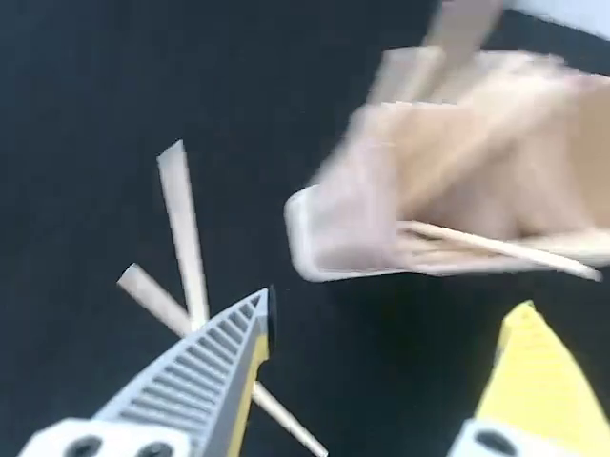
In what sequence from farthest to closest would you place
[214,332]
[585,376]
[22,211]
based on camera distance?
1. [585,376]
2. [22,211]
3. [214,332]

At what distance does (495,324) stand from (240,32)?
1.032 feet

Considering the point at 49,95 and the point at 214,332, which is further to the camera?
the point at 49,95

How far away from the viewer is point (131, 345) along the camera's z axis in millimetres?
293

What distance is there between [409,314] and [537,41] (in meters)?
0.283

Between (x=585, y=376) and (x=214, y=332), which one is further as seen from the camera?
(x=585, y=376)

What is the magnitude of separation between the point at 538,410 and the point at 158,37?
0.329 m

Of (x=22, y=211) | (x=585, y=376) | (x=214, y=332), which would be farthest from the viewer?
(x=585, y=376)

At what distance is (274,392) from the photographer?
31.4cm

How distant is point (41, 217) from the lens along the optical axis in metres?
0.288

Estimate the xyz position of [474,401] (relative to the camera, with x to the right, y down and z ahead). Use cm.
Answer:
(14.6, 14.5, 35.4)

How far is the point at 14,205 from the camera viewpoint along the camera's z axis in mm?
285

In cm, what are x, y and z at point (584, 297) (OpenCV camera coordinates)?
(26.0, 6.7, 39.0)

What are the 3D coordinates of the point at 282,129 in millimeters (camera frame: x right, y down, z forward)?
(-9, -73, 337)

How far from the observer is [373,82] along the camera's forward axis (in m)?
0.360

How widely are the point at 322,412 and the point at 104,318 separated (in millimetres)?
169

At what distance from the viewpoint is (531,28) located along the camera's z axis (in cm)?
40.4

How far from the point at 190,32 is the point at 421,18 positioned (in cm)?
19.8

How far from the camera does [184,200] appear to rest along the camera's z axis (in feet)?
1.022

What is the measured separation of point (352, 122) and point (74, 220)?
218 millimetres

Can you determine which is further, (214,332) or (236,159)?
(236,159)

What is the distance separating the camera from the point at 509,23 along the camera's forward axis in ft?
1.307

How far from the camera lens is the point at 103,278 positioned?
293mm
